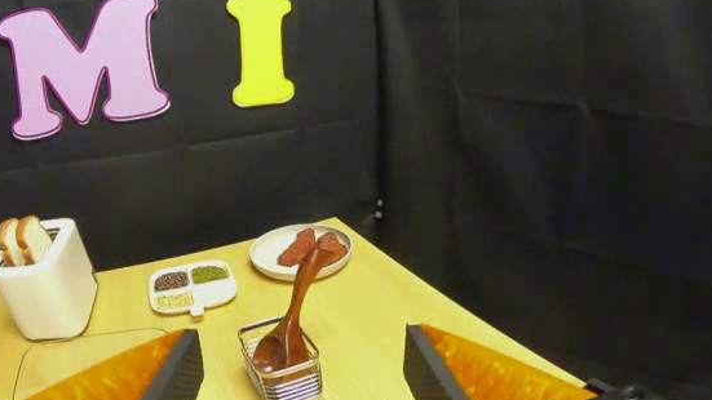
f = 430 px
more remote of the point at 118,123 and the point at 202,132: The point at 202,132
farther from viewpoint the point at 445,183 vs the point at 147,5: The point at 445,183
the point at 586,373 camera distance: 89.2 cm
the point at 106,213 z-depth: 78.4 cm
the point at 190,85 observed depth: 82.0 cm
